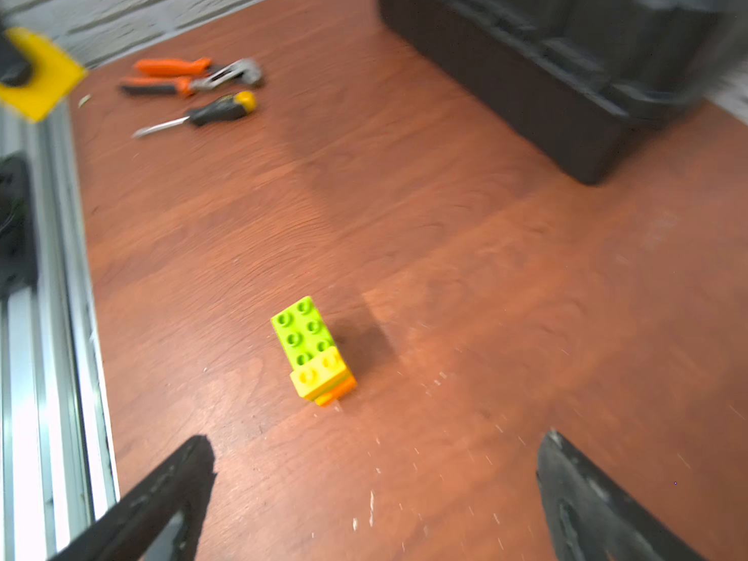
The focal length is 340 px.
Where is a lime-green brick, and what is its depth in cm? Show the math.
Location: (303, 336)
Edge pixels: (281, 343), (323, 321)
Size in the image = √((323 - 281)² + (343 - 321)²) = 47 px
Actual size ≈ 3.2 cm
Distance from the camera = focal length · actual size / size in the image = 340 · 3.2 / 47 = 23.1 cm
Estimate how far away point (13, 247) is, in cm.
37.2
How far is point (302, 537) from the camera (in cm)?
24.4
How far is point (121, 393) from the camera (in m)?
0.302
